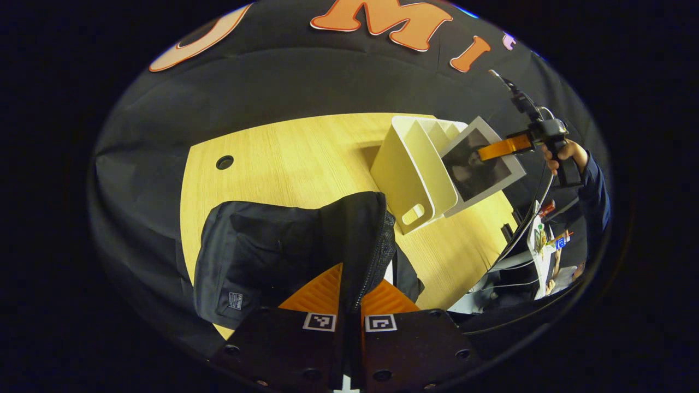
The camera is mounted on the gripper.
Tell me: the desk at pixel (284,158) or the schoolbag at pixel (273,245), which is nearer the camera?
schoolbag
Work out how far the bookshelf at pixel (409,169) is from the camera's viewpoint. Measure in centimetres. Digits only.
34
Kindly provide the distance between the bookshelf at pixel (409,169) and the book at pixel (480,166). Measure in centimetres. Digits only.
16
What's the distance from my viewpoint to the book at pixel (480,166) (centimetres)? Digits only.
29
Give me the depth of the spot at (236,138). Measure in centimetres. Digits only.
48
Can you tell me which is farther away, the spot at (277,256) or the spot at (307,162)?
spot at (307,162)
